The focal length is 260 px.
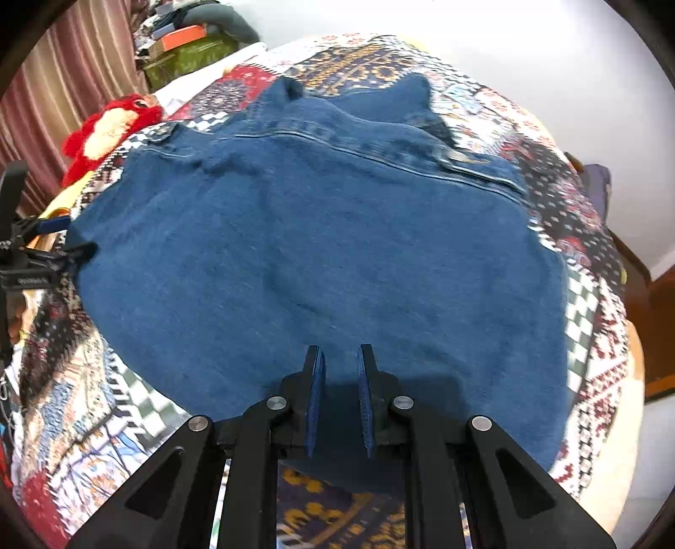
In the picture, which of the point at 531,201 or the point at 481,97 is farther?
the point at 481,97

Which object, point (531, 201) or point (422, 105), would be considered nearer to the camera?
point (422, 105)

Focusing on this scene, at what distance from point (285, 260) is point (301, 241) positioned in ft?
0.05

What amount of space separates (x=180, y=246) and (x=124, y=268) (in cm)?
7.1

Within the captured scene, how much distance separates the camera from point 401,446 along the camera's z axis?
6.4 cm

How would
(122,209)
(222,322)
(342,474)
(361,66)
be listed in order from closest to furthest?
(342,474), (222,322), (122,209), (361,66)

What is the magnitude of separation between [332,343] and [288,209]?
0.272ft

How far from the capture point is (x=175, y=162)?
211 millimetres

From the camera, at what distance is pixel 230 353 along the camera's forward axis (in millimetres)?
129

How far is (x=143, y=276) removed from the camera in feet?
0.51

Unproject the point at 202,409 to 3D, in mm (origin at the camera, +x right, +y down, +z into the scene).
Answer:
(-77, 69, 118)

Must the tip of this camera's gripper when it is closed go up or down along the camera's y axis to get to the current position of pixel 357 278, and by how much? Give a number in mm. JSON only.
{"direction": "up", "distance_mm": 40}

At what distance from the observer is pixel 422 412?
7.0 centimetres

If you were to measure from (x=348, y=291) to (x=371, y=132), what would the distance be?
118 mm

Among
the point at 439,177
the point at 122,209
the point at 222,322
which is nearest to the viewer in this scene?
the point at 222,322

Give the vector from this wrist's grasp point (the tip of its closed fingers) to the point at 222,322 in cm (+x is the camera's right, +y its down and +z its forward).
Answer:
(-6.7, -1.6, 0.6)

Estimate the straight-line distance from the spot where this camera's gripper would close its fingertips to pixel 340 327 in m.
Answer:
0.02

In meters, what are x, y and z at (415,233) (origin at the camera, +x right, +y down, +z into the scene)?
(0.043, -0.030, 0.143)

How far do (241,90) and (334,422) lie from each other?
1.667 feet

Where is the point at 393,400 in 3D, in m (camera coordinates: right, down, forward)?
(0.017, 0.037, 0.077)

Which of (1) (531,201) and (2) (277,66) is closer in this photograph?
(1) (531,201)

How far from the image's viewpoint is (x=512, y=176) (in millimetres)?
149

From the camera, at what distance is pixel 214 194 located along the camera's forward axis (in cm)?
16.2

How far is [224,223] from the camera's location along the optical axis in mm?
153

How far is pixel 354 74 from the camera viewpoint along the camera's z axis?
0.33m

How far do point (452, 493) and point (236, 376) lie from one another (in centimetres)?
11.6

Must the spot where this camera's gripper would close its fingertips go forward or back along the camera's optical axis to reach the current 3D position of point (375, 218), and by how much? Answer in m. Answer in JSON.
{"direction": "forward", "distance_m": 0.020}
